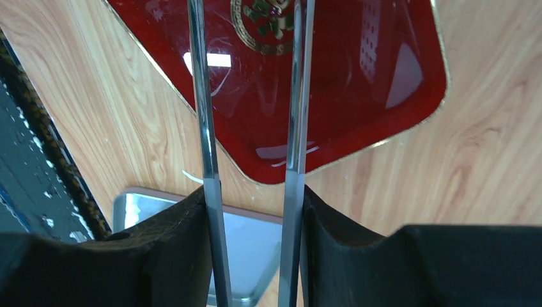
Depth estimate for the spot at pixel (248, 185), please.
approximately 26.5 cm
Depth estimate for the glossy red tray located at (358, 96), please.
approximately 20.9 cm
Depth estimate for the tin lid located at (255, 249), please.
approximately 31.7 cm
